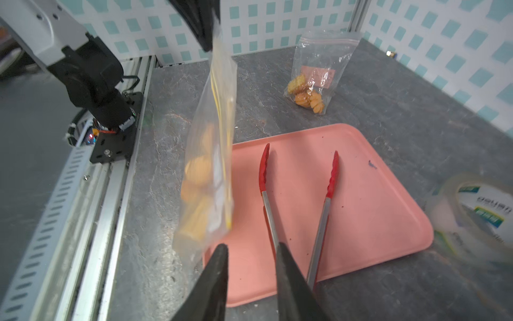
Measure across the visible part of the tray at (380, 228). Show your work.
True span ~ 22.4 cm
Opposite edges: (289, 133), (332, 277)
Span in the image = sqrt((332 - 289)**2 + (277 - 133)**2) = 150 px
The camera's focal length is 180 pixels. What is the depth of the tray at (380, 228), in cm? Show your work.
Depth = focal length * true span / span in the image = 180 * 22.4 / 150 = 26.9 cm
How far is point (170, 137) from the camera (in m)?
0.372
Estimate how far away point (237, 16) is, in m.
0.574
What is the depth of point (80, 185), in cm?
30.8
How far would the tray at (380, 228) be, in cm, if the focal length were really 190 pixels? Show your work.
Depth = focal length * true span / span in the image = 190 * 22.4 / 150 = 28.4 cm
